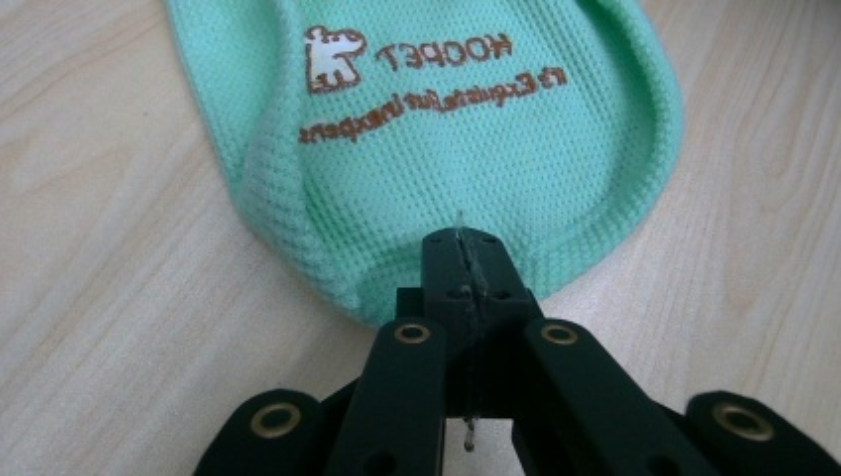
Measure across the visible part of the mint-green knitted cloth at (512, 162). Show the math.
True size ≈ 13.3 cm
Endpoints: (221, 162), (671, 162)
Size in the image = 671 - 221 = 450 px
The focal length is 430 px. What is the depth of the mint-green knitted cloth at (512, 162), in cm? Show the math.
Depth = focal length · true size / size in the image = 430 · 13.3 / 450 = 12.7 cm
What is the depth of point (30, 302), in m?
0.10
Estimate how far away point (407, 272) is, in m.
0.10
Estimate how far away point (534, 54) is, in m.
0.14
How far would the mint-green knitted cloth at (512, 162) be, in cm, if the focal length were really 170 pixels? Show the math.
Depth = focal length · true size / size in the image = 170 · 13.3 / 450 = 5.0 cm
